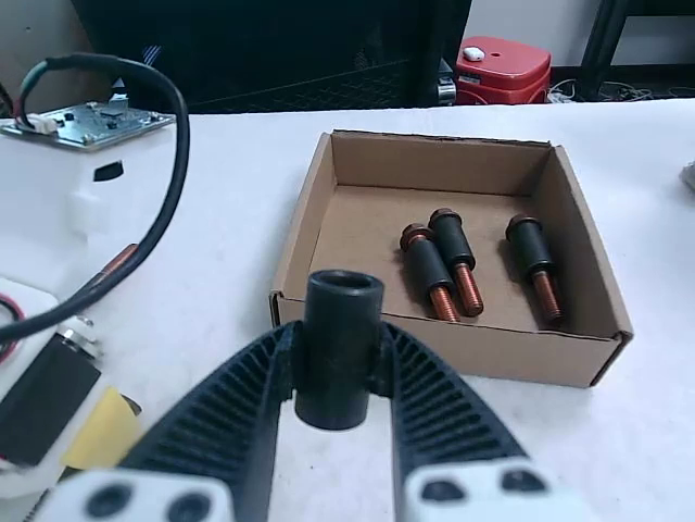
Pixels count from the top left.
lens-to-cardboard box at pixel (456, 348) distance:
22.3 centimetres
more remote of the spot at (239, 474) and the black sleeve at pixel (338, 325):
the black sleeve at pixel (338, 325)
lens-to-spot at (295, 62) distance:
69.2 centimetres
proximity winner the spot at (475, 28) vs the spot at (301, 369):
the spot at (301, 369)
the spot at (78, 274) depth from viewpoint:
28.8 centimetres
